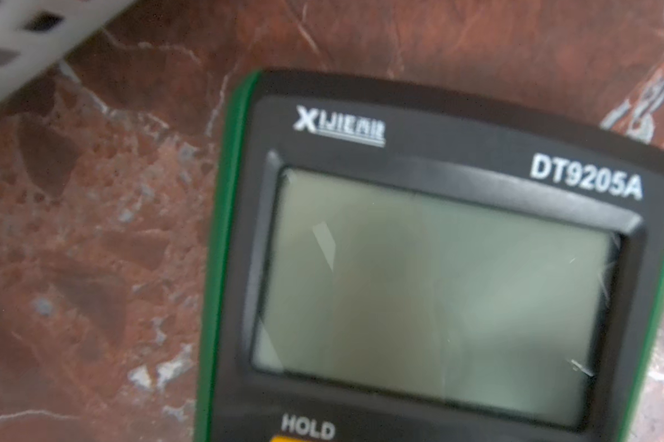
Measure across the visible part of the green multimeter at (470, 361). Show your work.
Physical span ≈ 8.2 cm
Opposite edges: (203, 335), (642, 379)
Span in pixels = √((642 − 203)² + (379 − 335)²) = 441 px
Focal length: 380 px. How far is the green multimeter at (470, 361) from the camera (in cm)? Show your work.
Depth = focal length × physical span / span in pixels = 380 × 8.2 / 441 = 7.1 cm
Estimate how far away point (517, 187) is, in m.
0.066
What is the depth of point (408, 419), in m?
0.068
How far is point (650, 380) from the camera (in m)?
0.101
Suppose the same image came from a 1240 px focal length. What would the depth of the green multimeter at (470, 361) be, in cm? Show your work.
Depth = focal length × physical span / span in pixels = 1240 × 8.2 / 441 = 23.1 cm
